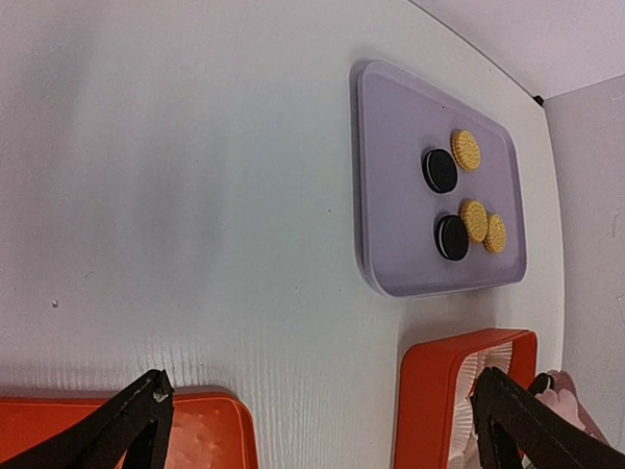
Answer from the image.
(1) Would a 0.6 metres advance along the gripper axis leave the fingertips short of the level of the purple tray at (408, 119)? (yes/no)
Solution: no
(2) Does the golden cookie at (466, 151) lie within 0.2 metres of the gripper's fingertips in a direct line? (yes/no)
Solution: no
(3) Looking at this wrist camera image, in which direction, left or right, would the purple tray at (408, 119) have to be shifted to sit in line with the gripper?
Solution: left
